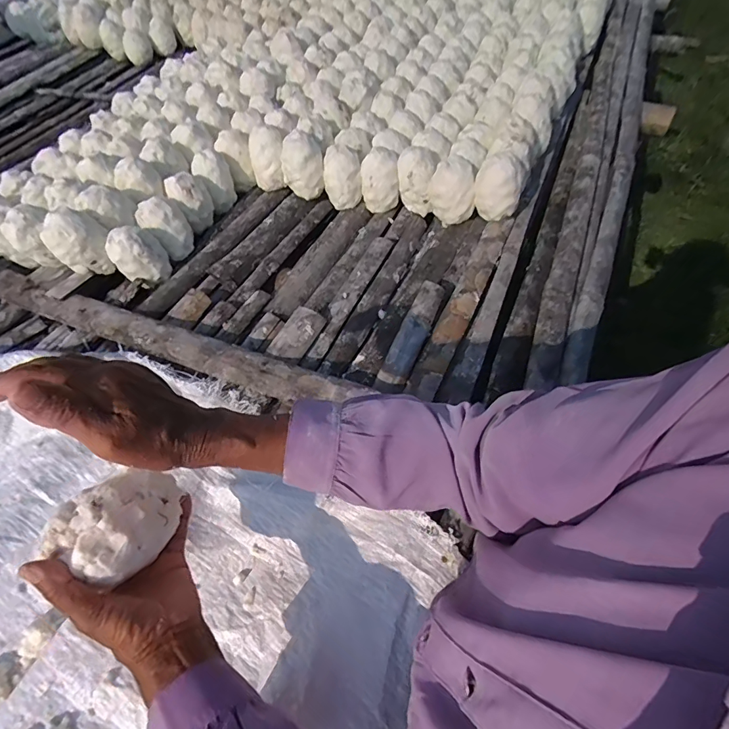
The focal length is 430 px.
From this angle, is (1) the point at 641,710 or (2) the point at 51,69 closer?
(1) the point at 641,710

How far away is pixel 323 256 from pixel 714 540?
27.78 inches

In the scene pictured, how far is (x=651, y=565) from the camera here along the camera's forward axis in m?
0.171

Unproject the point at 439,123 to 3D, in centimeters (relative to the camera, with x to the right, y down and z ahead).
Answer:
(14.6, -47.2, 83.9)

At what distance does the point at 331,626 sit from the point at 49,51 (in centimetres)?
159.3

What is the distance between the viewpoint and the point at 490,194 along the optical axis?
2.405 feet

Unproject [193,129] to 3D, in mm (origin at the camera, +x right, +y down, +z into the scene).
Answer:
(-330, -455, 827)

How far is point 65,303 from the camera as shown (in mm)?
687

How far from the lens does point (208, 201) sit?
80.9 cm

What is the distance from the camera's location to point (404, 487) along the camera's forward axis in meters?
0.340

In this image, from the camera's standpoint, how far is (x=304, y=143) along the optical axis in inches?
31.16

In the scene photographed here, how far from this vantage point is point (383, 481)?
335mm

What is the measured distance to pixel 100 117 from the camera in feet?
2.963

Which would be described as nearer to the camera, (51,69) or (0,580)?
(0,580)

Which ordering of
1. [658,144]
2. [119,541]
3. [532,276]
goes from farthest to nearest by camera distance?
[658,144] > [532,276] > [119,541]

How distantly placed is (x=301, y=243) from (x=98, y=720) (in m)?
0.717

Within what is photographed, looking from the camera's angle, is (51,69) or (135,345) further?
(51,69)

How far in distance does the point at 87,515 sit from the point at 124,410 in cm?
12.2

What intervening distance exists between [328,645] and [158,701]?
0.162 metres

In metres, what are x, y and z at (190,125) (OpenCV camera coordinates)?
(-0.335, -0.459, 0.824)

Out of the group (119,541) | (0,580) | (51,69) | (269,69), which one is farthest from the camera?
(51,69)

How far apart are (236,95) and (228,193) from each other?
256mm

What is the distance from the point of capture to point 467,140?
80.4 centimetres
